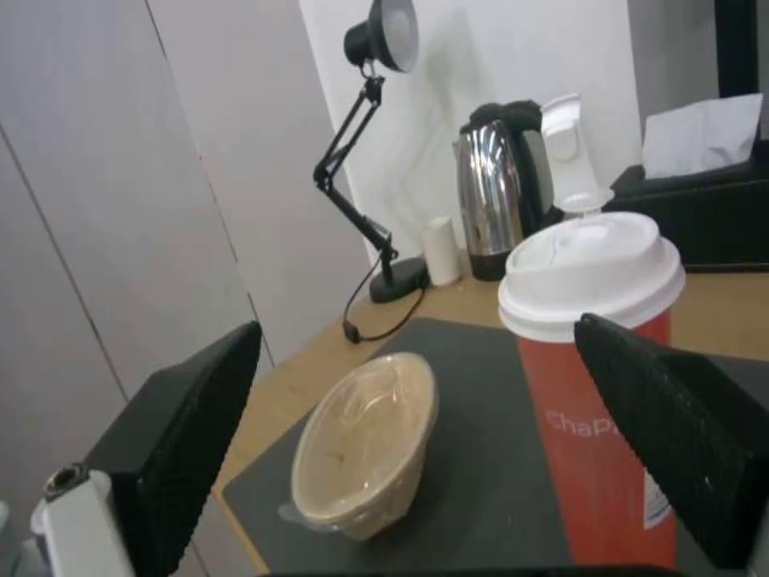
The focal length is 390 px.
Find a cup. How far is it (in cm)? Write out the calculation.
Location: (439, 241)
Edge pixels: (425, 255), (457, 247)
Size in the image = √((457 - 425)² + (255 - 247)²) = 33 px
Real size ≈ 6.8 cm
Distance = focal length × real size / size in the image = 390 × 6.8 / 33 = 80.4 cm
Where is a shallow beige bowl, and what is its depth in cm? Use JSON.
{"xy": [359, 457], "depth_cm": 43.5}
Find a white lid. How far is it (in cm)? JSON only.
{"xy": [607, 265], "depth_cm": 17.2}
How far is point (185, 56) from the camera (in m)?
1.094
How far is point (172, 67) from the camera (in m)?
1.086
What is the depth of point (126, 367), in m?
1.115
